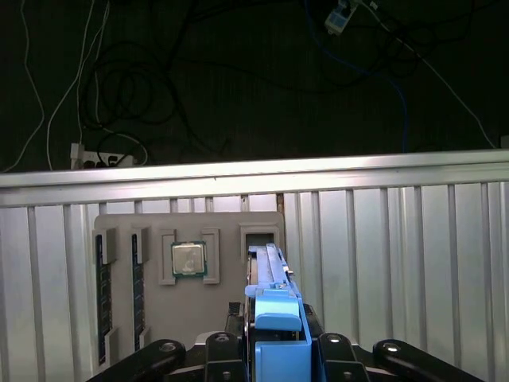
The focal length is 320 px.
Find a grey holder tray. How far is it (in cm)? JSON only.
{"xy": [231, 278], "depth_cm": 34.6}
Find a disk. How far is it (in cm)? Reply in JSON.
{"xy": [274, 305], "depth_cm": 12.1}
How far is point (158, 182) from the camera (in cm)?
35.3
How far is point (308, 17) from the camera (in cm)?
119.7
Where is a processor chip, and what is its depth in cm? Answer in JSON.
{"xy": [188, 259], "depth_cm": 33.4}
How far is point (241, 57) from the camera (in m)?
1.191
